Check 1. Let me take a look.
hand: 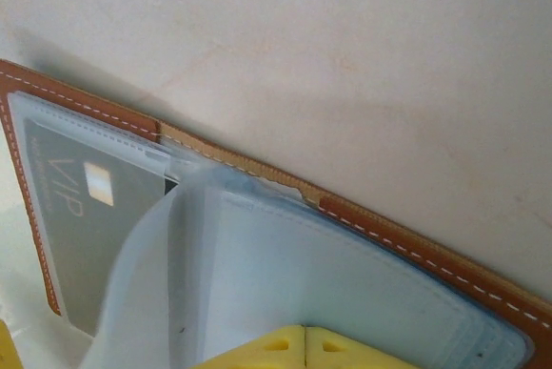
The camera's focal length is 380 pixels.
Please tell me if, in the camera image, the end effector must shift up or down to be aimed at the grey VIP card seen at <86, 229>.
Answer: Up.
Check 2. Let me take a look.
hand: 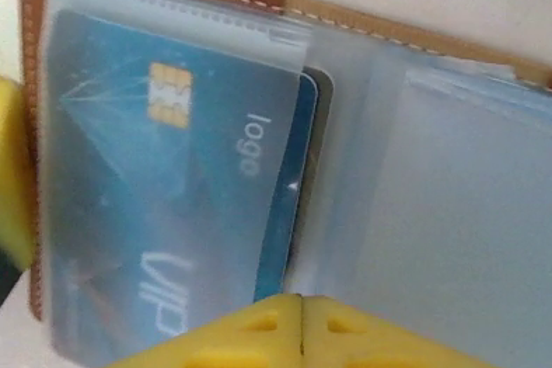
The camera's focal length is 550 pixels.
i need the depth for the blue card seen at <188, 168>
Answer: 10.1 cm.
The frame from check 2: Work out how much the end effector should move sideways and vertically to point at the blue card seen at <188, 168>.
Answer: Left by 2.2 cm, up by 2.0 cm.
